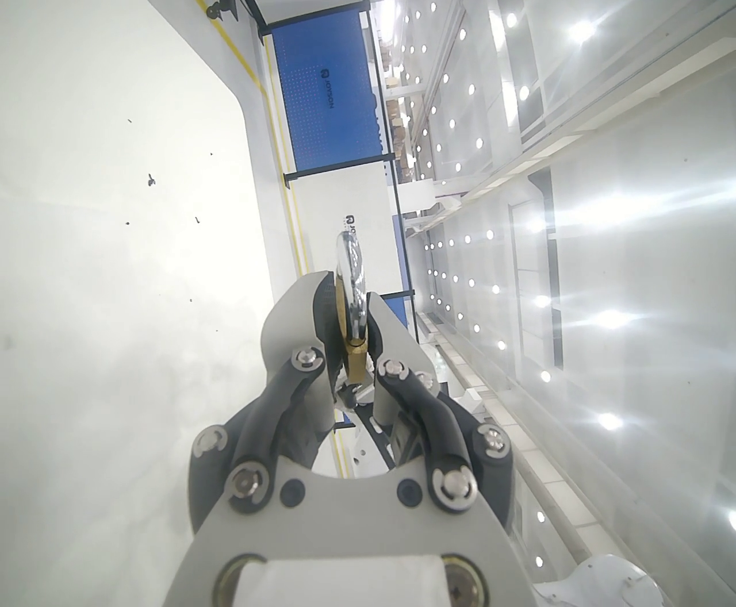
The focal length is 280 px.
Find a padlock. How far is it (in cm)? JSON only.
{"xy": [356, 352], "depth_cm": 11.2}
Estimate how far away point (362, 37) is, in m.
2.544
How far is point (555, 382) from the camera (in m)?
4.564
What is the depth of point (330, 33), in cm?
253.8
